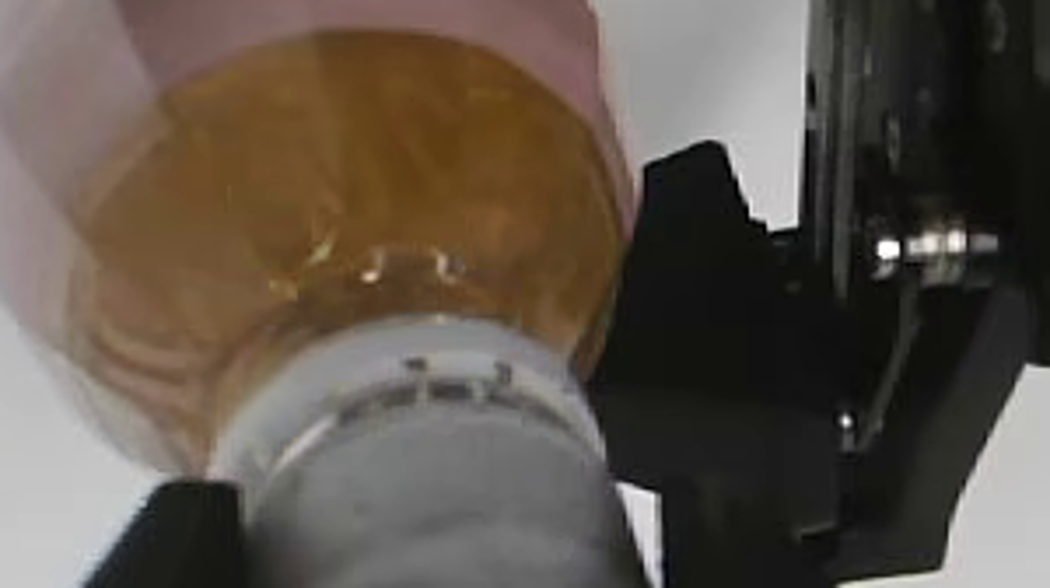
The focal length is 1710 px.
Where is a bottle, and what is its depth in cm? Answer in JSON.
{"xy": [306, 187], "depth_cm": 13.9}
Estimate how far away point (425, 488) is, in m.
0.113
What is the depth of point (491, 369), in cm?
12.5
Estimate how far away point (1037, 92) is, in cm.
15.6
